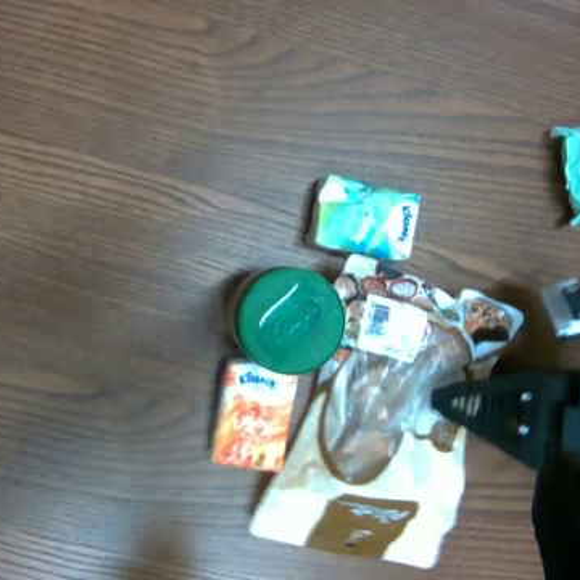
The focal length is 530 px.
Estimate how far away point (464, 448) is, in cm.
41.5
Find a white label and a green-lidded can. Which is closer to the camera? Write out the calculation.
White label: pixel (392, 332), depth ≈ 38.3 cm
Green-lidded can: pixel (285, 305), depth ≈ 31.1 cm
Comparison: 31.1 < 38.3
Answer: green-lidded can
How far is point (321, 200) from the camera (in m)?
0.374
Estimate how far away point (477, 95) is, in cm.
40.9
